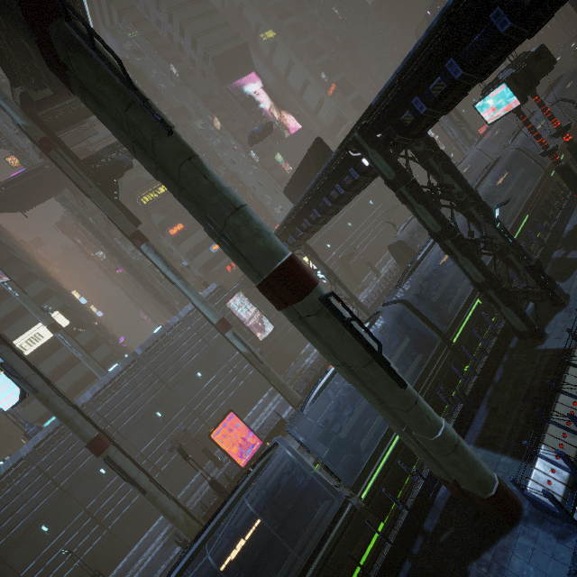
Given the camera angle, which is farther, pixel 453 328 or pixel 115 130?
pixel 453 328

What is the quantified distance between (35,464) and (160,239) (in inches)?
1233

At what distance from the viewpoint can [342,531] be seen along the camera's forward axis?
10.7 m

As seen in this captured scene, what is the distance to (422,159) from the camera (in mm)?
13453

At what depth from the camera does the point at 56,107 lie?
24.4 meters

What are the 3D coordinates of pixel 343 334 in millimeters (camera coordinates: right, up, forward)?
(1498, -1230, 7797)

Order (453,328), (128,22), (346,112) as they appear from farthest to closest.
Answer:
1. (346,112)
2. (128,22)
3. (453,328)

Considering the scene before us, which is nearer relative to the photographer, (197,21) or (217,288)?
(217,288)

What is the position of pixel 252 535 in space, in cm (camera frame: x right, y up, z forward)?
(-139, -964, 1123)

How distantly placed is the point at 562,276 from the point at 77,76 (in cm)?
2131

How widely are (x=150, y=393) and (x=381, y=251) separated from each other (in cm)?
3690

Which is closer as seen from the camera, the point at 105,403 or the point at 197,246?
the point at 105,403

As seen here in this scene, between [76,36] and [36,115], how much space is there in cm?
2164

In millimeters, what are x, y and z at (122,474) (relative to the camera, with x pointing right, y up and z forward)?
(-10234, -11454, 17750)

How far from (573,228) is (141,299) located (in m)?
83.1

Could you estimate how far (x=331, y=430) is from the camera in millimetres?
11875

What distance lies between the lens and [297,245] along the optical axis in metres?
21.9

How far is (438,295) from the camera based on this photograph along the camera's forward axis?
1509 centimetres

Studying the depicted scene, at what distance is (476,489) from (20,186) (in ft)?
164

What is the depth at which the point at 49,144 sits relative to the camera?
2056 centimetres

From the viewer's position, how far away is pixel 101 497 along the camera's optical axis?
27.3m

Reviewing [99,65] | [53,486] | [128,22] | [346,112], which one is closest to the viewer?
[99,65]

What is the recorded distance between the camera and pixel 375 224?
45812 millimetres
